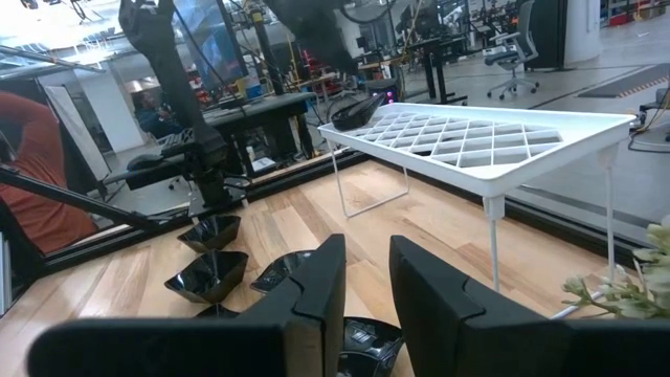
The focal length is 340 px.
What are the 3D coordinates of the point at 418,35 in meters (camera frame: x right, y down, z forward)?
(0.955, -1.784, 3.883)

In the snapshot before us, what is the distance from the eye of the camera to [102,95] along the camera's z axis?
3832 mm

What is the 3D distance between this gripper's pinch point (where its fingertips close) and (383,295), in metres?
0.280

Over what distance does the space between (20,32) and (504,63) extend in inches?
216.88

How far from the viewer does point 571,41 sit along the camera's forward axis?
4.329 m

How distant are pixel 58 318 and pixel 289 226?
1.151 ft

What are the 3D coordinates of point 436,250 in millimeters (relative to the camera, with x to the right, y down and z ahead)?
(125, 75, 420)

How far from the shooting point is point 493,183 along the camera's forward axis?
215mm

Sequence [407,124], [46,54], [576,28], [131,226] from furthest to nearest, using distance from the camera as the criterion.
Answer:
1. [576,28]
2. [46,54]
3. [131,226]
4. [407,124]

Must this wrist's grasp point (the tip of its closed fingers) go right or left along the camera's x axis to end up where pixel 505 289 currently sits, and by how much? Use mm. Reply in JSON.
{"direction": "right", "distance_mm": 160}

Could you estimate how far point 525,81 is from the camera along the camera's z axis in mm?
4310

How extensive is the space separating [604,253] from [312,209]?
414 mm

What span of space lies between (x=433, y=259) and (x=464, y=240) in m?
0.373

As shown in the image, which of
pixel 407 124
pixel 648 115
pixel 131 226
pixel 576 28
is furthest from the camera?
pixel 576 28

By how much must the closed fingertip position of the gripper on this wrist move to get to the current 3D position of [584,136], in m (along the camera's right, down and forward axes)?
(0.163, -0.056, 0.125)

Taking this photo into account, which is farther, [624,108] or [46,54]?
[46,54]

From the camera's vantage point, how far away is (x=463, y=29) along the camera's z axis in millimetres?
4187

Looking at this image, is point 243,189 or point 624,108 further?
point 624,108

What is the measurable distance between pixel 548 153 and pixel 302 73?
398.3 cm

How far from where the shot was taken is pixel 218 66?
3.782 feet

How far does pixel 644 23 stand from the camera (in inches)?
182.46

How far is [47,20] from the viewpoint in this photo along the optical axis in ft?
11.332

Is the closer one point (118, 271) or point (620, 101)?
point (118, 271)

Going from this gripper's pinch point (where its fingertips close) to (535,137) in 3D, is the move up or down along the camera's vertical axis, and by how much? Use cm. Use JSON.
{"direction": "up", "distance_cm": 6.2}

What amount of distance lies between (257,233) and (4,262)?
413 millimetres

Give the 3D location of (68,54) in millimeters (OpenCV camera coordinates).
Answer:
(-2861, -1452, 3601)

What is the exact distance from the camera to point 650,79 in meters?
3.419
